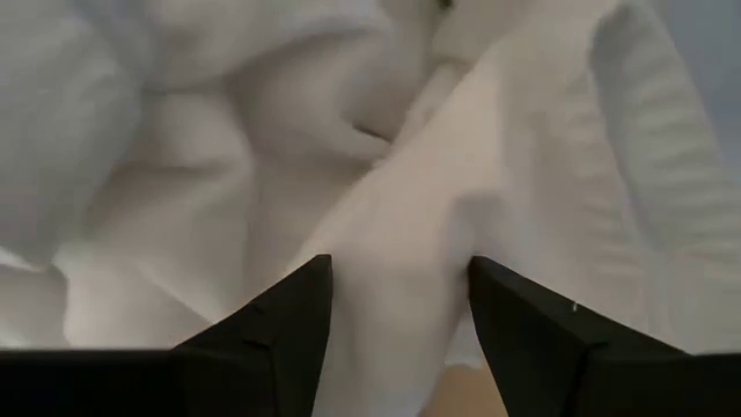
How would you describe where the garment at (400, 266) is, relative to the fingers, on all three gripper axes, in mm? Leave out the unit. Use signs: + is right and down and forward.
(-2, -4, -4)
